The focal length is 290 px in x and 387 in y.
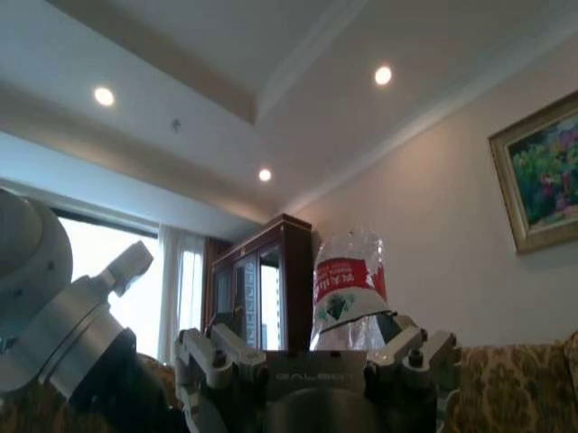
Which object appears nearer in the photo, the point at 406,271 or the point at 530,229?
the point at 530,229

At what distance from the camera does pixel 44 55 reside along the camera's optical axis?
6.881 ft

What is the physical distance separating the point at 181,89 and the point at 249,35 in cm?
65.7

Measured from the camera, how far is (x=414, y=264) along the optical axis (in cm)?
232.7

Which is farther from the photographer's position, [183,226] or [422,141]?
[183,226]

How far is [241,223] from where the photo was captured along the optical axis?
12.097 ft

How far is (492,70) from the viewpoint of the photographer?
83.08 inches

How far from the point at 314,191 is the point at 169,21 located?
192.2 centimetres

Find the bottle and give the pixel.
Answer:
(348, 290)

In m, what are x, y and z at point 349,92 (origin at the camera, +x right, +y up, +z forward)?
(0.479, 0.811, 2.433)

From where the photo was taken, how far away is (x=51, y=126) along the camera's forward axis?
2.504 m

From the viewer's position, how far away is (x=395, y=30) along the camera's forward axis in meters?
2.024

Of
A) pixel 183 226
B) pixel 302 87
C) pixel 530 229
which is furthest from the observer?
pixel 183 226

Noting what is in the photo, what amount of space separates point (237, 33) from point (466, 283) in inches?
82.96

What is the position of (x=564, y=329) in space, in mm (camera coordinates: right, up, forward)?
(1515, -446, 1618)

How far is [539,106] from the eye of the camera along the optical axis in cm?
187.2

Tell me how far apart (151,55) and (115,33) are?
9.37 inches

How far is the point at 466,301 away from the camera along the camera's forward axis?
1999 mm
